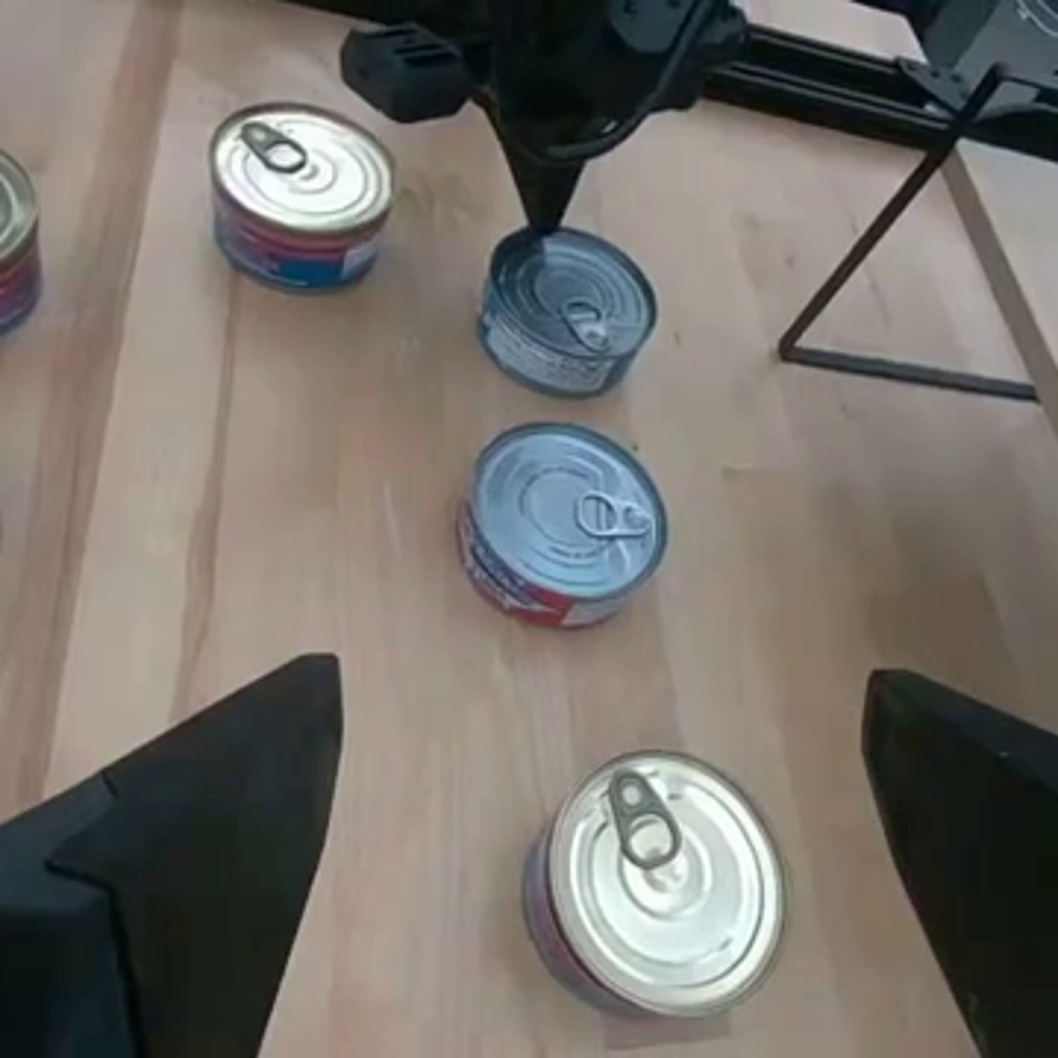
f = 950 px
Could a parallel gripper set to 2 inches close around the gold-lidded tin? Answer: No
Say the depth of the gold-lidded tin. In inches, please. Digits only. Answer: 12.3
